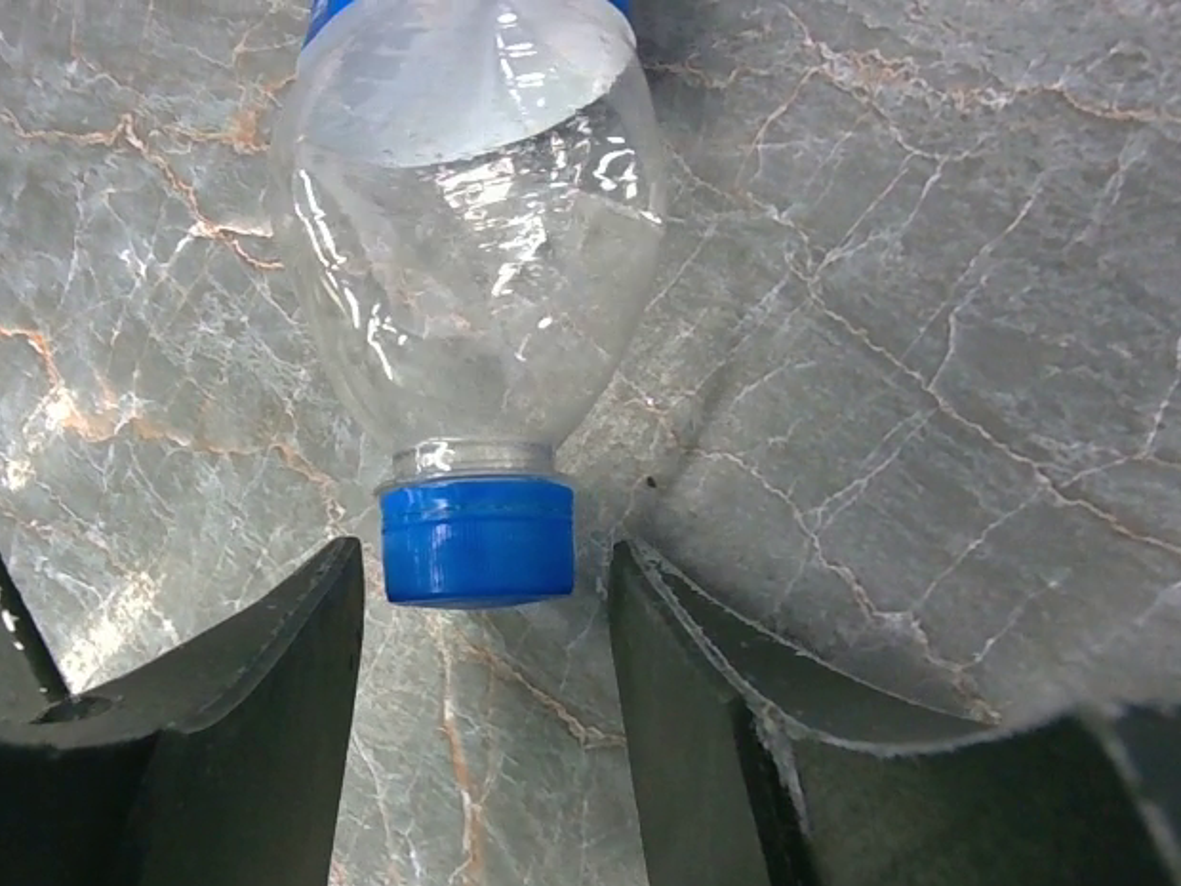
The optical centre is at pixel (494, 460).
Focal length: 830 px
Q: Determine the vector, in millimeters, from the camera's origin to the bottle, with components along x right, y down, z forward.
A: [-4, -38, 117]
